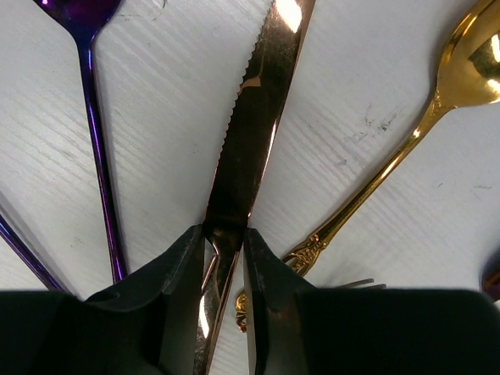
Would the gripper still be short of the copper knife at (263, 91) after advancing 1.5 cm in the direction it points?
A: No
B: Yes
-> B: Yes
fingertips to the purple spoon at (82, 9) under 6 cm?
A: Yes
B: No
-> B: No
Give the distance from the end effector fingertips to the gold spoon at (474, 72).
A: 11.2 cm
B: 15.8 cm
-> A: 11.2 cm
In this wrist-cam shot, is the copper knife on the left or the right side of the fingers?
A: left
B: right
-> B: right
